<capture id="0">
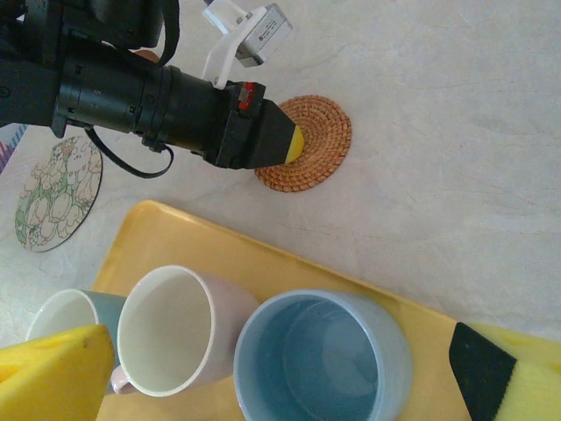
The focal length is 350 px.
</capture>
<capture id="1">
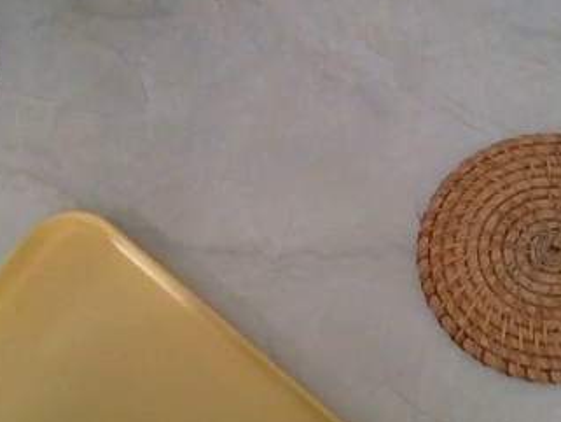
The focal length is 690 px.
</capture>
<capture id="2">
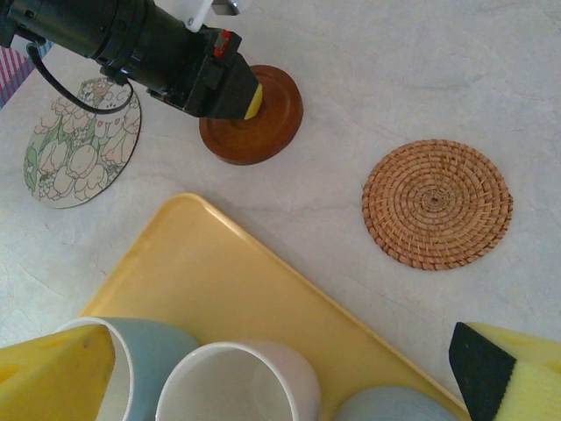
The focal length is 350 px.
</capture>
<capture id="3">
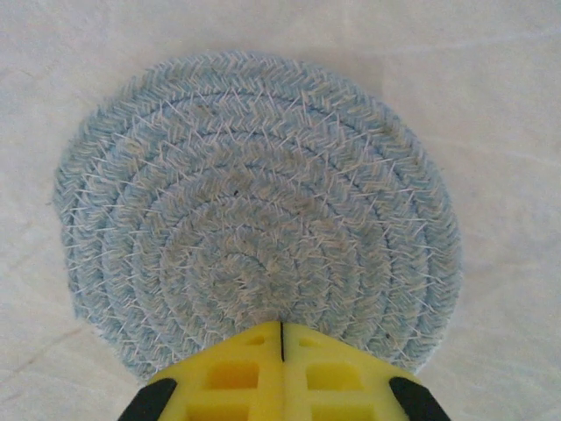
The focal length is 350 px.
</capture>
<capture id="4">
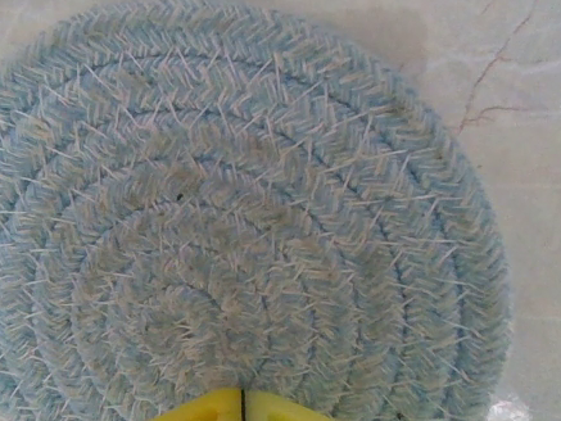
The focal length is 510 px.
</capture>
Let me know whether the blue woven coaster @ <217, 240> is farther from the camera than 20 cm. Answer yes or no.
No.

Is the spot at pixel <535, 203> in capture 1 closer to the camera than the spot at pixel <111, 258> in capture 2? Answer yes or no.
Yes.

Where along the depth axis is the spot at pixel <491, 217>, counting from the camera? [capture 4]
8.5 cm.

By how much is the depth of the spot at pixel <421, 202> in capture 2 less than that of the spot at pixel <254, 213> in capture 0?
7.4 cm.

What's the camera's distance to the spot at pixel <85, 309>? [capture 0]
29.1 cm.

